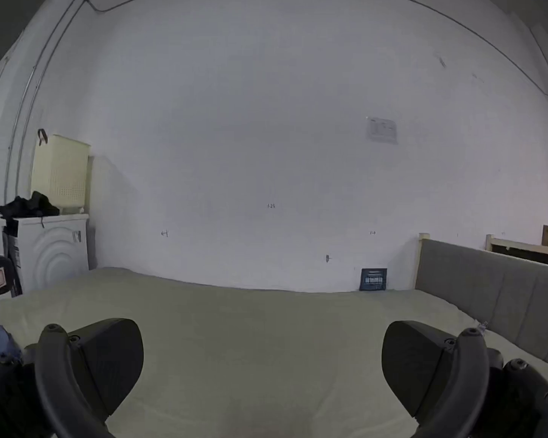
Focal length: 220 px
Out of the spot at (387, 112) and the spot at (230, 399), the one further from the camera is the spot at (387, 112).
The spot at (114, 125) sits 1178 mm from the camera.
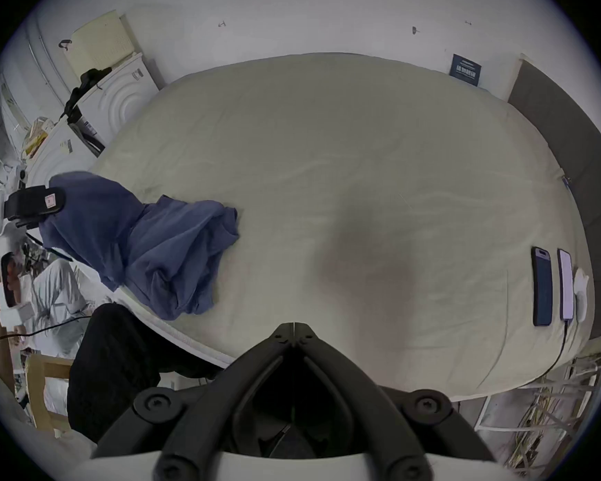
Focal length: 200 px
Out of the spot at (363, 306) and the spot at (253, 272), the one further from the camera is the spot at (253, 272).
The spot at (307, 108) sits 380 mm from the camera.
